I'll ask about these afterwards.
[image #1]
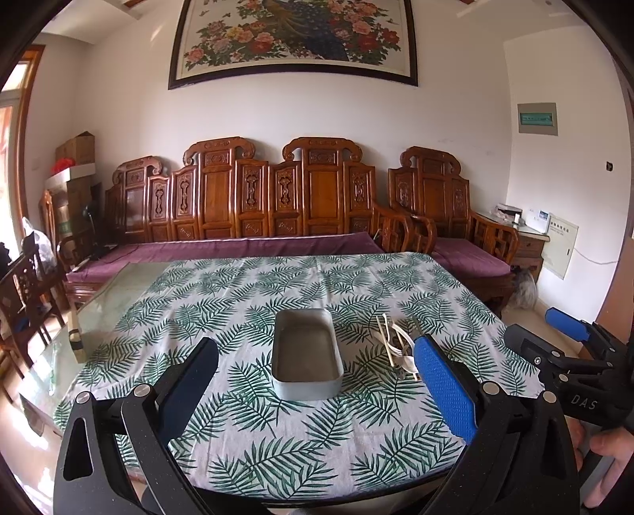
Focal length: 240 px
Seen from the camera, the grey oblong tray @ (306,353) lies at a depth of 48.7 centimeters.
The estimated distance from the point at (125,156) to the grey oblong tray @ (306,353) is 200.2 centimeters.
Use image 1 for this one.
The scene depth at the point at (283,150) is 144.1 centimeters.
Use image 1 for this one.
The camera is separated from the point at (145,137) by 129.3 centimeters.
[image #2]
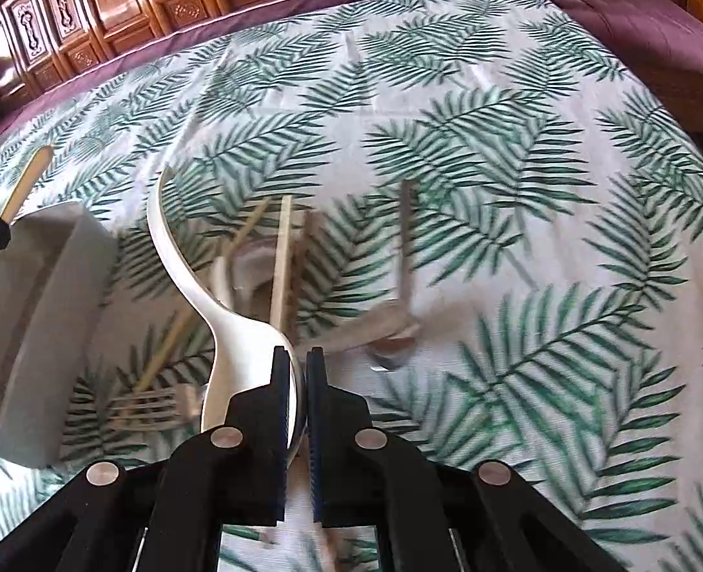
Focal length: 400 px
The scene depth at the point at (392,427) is 18.5 centimeters.
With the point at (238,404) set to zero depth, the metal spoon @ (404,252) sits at 14.6 centimeters.
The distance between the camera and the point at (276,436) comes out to 8.3 centimeters.
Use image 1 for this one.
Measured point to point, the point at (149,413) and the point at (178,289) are 75.5 centimeters apart.
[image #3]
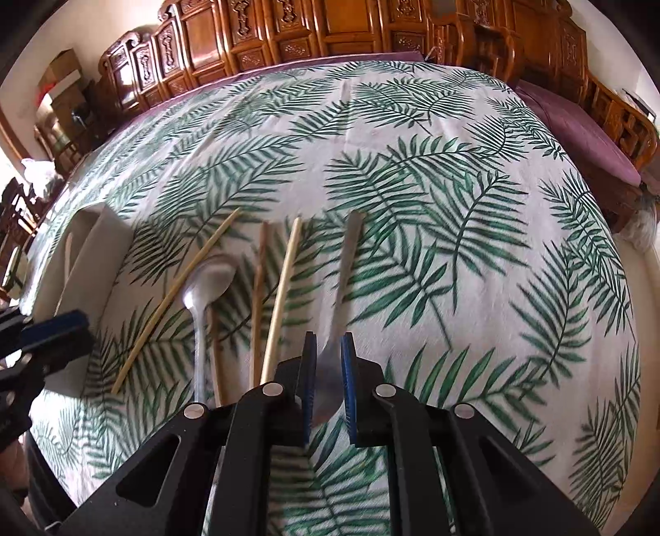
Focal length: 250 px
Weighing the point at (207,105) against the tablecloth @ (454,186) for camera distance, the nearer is the tablecloth @ (454,186).
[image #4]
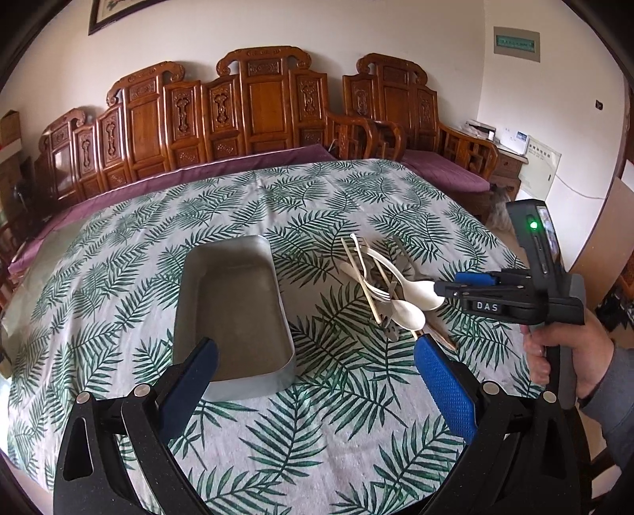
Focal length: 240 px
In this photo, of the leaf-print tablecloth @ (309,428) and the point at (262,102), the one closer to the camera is the leaf-print tablecloth @ (309,428).
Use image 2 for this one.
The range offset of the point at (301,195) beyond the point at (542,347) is 9.2 centimeters.
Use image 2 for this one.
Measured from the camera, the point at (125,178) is 34.9 centimeters away.
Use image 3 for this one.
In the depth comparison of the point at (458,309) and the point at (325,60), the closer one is the point at (458,309).
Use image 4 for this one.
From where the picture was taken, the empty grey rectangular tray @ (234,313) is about 30.2 centimeters away.
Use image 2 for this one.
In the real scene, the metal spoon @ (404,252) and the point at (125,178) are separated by 29.7 centimeters, point to point.
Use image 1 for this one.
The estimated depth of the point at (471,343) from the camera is 49.1 centimeters.
